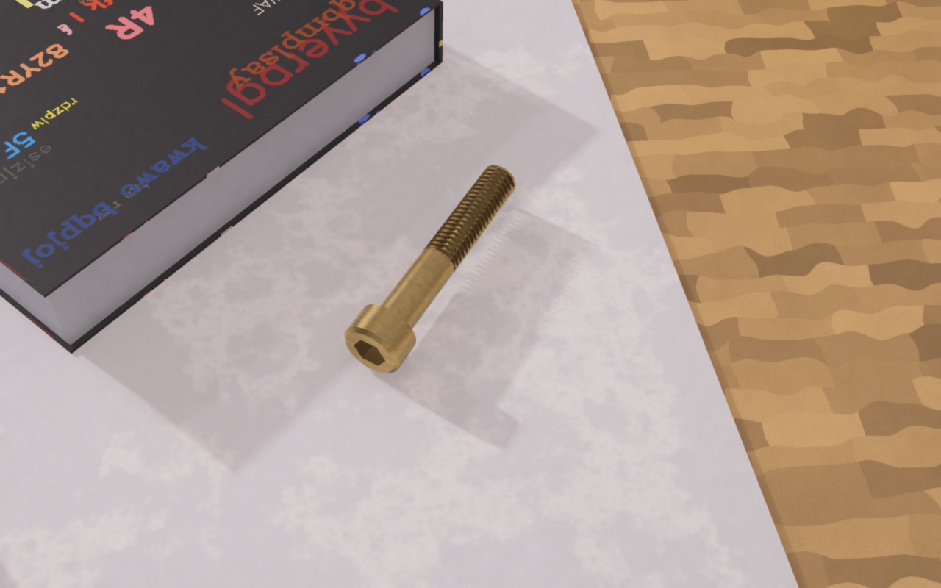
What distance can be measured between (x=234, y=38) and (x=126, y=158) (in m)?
0.06

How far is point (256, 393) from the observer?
308 millimetres

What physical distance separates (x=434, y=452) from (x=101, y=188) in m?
0.13

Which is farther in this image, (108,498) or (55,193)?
(55,193)

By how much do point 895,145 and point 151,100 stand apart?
255 mm

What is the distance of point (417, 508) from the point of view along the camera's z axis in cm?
28.7

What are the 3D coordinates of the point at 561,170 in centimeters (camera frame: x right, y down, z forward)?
(3.1, -4.2, 36.5)

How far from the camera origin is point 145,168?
32.2 cm

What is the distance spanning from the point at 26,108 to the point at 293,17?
9.2cm

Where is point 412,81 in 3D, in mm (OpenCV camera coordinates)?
(-21, -77, 389)

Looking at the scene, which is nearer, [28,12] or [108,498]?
[108,498]

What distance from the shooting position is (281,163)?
0.35 m

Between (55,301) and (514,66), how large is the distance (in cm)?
18.5

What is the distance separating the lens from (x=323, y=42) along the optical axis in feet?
1.18

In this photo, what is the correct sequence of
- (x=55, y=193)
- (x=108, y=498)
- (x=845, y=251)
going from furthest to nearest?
(x=845, y=251) > (x=55, y=193) > (x=108, y=498)

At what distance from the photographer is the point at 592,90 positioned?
1.282ft

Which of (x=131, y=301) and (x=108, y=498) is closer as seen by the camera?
(x=108, y=498)

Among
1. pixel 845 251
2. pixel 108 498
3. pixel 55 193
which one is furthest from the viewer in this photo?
pixel 845 251

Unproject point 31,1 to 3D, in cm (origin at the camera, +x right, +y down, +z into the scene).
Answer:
(-15.0, -10.0, 36.8)

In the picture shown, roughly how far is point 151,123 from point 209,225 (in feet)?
0.12

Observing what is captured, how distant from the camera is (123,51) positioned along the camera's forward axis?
13.93 inches

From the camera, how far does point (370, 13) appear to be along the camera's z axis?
370mm

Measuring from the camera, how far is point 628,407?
308 mm
